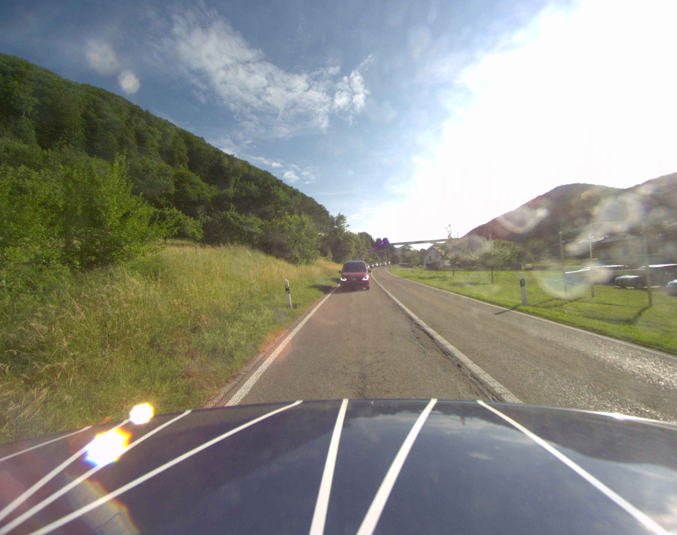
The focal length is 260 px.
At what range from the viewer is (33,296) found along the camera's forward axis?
236 inches

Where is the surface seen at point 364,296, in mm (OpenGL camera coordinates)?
(1311, -1458, -13095)

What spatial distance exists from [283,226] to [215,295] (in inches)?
851

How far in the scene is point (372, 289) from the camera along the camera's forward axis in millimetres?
16380

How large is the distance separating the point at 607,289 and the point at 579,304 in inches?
558

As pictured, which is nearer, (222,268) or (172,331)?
(172,331)

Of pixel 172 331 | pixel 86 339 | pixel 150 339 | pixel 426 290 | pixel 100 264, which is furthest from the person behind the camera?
pixel 426 290

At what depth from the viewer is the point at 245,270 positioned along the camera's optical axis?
50.6 feet

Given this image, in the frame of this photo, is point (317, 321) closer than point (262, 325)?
No

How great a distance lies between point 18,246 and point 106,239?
2.28 m

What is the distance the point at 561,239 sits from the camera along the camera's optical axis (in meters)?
12.2

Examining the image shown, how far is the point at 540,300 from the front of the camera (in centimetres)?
1140

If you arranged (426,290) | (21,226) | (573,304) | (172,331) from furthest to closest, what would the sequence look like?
1. (426,290)
2. (573,304)
3. (21,226)
4. (172,331)

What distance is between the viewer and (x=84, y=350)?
13.5 ft

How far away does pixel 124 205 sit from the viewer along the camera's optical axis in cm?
814

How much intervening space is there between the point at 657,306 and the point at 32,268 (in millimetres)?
22223

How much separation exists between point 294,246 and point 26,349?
23.8 m

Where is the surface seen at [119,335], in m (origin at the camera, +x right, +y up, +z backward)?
(-3.94, -1.22, -4.84)

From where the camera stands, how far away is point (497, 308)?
876cm

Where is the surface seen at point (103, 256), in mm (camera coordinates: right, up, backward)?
(-6946, 340, -7972)

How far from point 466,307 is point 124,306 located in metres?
9.50

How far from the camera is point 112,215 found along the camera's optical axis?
7698 millimetres
